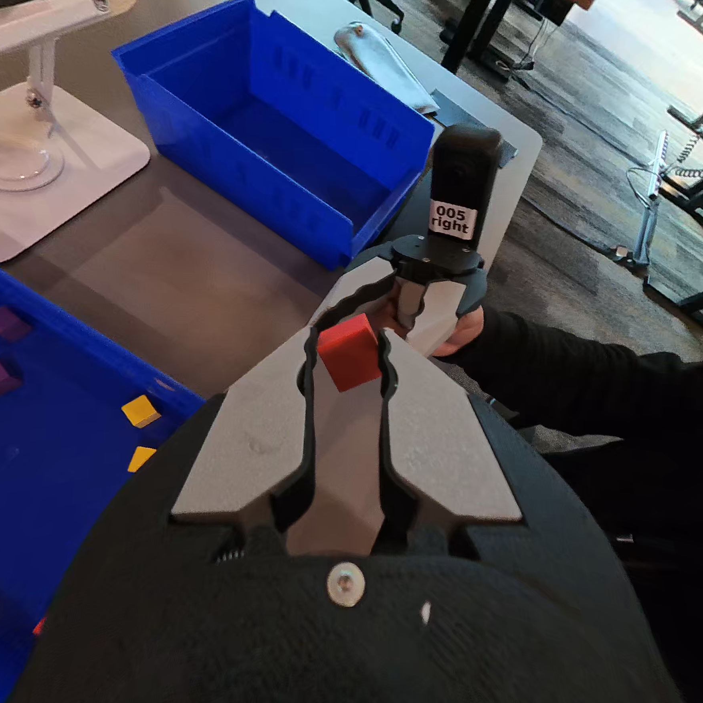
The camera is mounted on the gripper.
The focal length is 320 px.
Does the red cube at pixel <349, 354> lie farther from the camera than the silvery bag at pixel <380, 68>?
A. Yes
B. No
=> B. No
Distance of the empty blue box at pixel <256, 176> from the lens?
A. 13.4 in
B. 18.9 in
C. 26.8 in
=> A. 13.4 in
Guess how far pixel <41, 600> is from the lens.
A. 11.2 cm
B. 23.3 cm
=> B. 23.3 cm
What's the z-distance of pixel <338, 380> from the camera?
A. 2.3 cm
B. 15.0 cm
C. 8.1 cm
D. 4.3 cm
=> B. 15.0 cm
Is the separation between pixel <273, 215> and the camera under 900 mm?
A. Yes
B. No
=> A. Yes
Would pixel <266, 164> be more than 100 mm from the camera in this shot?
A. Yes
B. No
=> A. Yes
